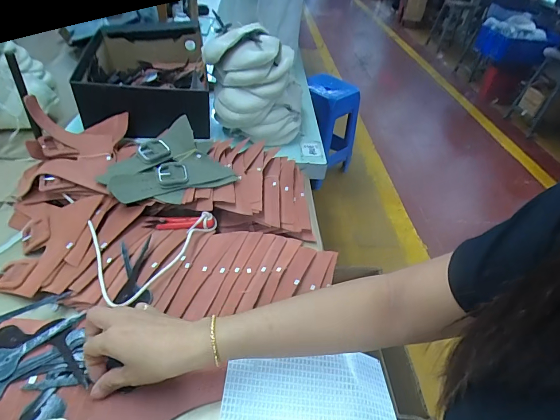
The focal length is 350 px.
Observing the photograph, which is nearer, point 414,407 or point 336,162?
point 414,407

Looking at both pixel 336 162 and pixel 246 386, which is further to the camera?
pixel 336 162

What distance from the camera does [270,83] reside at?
25.88 inches

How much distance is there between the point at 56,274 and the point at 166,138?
0.262 m

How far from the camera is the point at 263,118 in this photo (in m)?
0.691

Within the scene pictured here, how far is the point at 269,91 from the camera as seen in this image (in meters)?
0.667

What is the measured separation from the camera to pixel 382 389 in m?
0.426

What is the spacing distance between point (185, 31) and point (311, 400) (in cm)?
81.3

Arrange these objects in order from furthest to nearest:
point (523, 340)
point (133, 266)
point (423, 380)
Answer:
point (423, 380), point (133, 266), point (523, 340)

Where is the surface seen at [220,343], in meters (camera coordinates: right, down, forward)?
(-0.058, 0.129, 0.338)

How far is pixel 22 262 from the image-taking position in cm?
47.2

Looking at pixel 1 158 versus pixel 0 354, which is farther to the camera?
pixel 1 158

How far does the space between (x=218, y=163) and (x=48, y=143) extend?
26.7cm

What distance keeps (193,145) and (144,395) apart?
379 millimetres

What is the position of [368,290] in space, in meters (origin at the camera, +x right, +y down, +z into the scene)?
(0.092, 0.083, 0.363)

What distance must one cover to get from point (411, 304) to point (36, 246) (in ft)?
1.648

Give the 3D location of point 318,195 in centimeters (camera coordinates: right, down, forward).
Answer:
(20.4, -7.7, 186.6)

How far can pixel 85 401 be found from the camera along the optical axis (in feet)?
1.157

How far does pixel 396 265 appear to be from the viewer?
5.472 feet

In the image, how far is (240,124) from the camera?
68.9cm

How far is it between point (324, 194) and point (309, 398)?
152.9cm

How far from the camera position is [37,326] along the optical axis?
1.328 ft

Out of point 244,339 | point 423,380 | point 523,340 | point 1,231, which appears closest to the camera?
point 523,340
